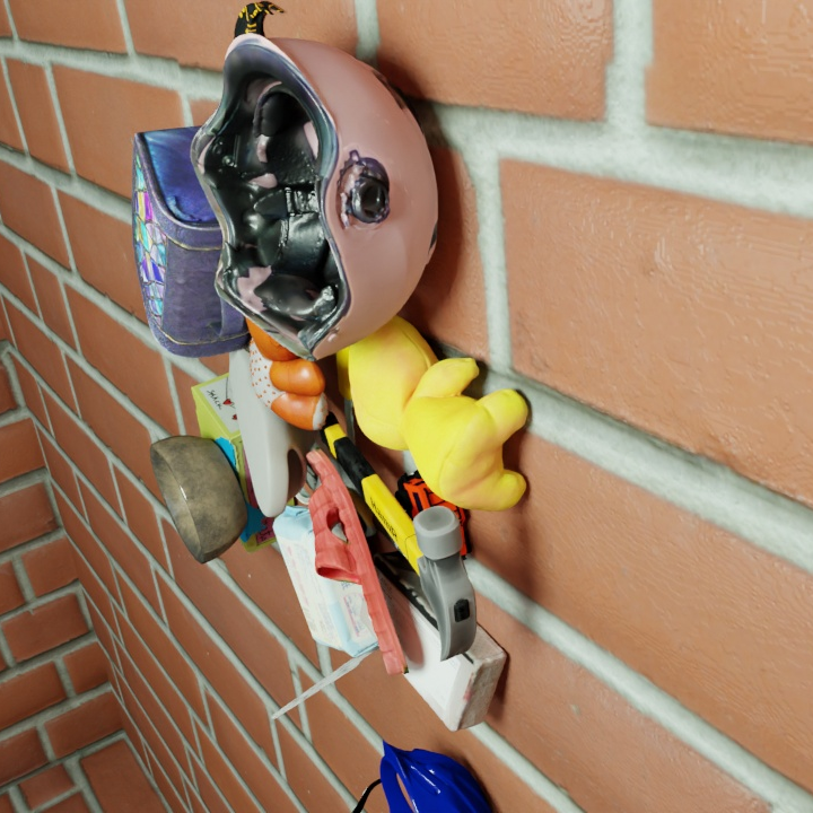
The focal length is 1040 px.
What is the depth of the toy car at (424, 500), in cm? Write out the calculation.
Opposite edges: (397, 483), (469, 539)
Real size across the view ≈ 8.5 cm
Size in the image = √((469 - 397)² + (539 - 483)²) = 91 px
Distance = focal length · real size / size in the image = 1040 · 8.5 / 91 = 97.1 cm
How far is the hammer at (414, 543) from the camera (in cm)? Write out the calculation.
Opposite edges: (332, 413), (464, 653)
Real size across the view ≈ 25.4 cm
Size in the image = √((464 - 332)² + (653 - 413)²) = 274 px
Distance = focal length · real size / size in the image = 1040 · 25.4 / 274 = 96.4 cm
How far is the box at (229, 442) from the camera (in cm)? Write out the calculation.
Opposite edges: (206, 381), (258, 549)
Real size across the view ≈ 22.7 cm
Size in the image = √((258 - 206)² + (549 - 381)²) = 176 px
Distance = focal length · real size / size in the image = 1040 · 22.7 / 176 = 134.1 cm
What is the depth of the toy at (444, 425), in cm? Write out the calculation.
Opposite edges: (347, 347), (525, 493)
Real size across the view ≈ 19.8 cm
Size in the image = √((525 - 347)² + (493 - 347)²) = 230 px
Distance = focal length · real size / size in the image = 1040 · 19.8 / 230 = 89.5 cm
